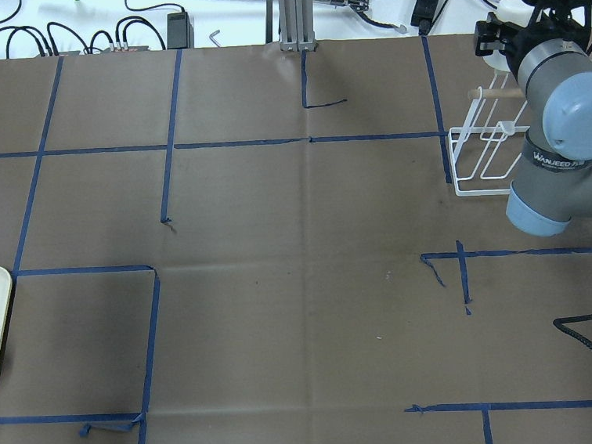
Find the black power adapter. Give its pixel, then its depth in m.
(179, 30), 1.210 m
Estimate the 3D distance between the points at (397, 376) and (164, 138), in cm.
59.1
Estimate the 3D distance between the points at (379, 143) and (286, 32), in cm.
28.4
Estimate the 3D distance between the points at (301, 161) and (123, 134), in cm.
33.7
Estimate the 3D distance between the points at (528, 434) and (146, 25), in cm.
111.6
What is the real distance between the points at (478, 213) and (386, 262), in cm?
18.0
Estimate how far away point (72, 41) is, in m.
1.21
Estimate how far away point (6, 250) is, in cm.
92.5
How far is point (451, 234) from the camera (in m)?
0.89
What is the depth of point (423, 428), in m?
0.77
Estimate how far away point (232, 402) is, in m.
0.80
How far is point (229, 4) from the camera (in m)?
1.24
